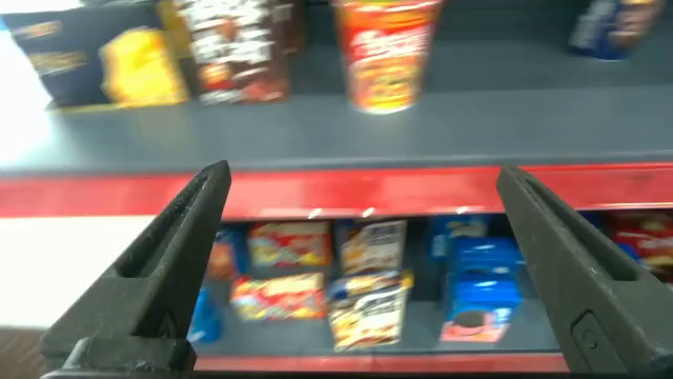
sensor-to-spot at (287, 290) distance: 60.1 cm
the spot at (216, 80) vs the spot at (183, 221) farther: the spot at (216, 80)
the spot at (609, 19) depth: 41.2 cm
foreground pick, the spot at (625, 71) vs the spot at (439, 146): the spot at (439, 146)
